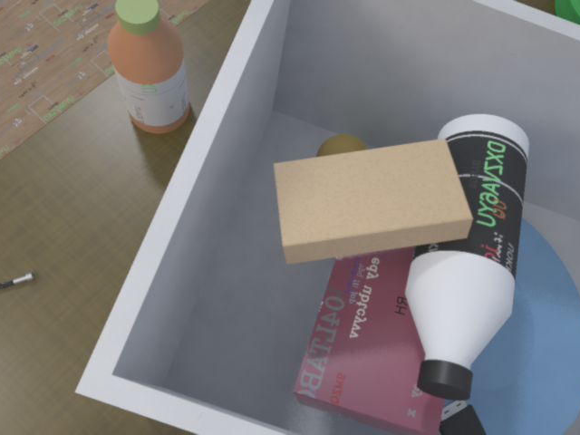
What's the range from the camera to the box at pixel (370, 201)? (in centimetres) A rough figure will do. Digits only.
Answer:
32
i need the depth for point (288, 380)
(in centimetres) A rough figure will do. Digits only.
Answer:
47
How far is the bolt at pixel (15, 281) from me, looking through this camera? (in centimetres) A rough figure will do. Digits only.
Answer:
47
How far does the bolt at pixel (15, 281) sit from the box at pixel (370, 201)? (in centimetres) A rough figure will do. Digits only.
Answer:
32
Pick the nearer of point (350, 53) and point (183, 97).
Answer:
point (350, 53)
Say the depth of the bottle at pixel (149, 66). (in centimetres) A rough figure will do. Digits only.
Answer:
43
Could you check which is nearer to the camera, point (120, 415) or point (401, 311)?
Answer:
point (401, 311)
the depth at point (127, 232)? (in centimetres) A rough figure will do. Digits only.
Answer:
50
